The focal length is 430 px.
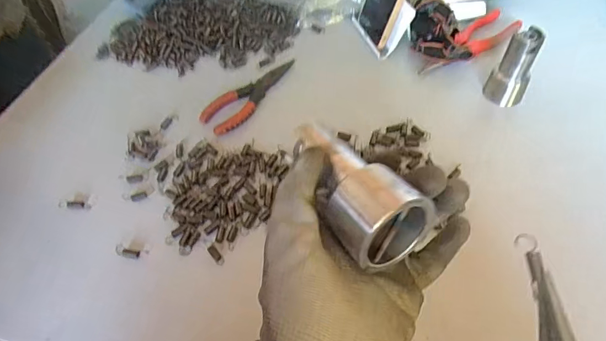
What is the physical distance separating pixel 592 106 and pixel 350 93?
0.999ft

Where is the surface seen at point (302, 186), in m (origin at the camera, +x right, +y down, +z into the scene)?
(0.000, 0.009, 0.225)

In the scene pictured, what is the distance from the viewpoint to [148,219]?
46.4cm

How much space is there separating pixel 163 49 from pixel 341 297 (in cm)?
50.8

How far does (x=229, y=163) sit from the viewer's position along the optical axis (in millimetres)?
506

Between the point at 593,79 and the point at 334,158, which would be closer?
the point at 334,158

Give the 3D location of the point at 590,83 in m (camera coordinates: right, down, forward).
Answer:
(0.371, -0.112, 0.550)

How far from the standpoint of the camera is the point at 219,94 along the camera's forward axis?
1.884 ft

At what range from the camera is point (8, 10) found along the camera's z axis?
2.618 ft

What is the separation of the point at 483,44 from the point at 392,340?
49.9cm

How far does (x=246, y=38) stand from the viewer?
62.3 cm

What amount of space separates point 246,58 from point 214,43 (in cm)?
5.2

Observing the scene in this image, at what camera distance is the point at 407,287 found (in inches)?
9.85

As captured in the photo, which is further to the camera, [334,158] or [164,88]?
[164,88]

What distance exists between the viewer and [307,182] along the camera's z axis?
226 millimetres

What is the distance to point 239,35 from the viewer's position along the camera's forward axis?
2.053 feet

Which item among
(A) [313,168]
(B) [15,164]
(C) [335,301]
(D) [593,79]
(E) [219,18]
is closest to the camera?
(C) [335,301]

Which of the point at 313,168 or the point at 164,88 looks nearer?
the point at 313,168

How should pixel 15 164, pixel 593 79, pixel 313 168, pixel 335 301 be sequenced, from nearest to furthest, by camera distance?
pixel 335 301 < pixel 313 168 < pixel 15 164 < pixel 593 79

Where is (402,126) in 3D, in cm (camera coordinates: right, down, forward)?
(12.4, -5.4, 52.9)

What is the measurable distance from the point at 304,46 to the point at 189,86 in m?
0.174

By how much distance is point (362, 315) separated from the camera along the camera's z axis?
212 millimetres

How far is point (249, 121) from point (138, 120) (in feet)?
0.466
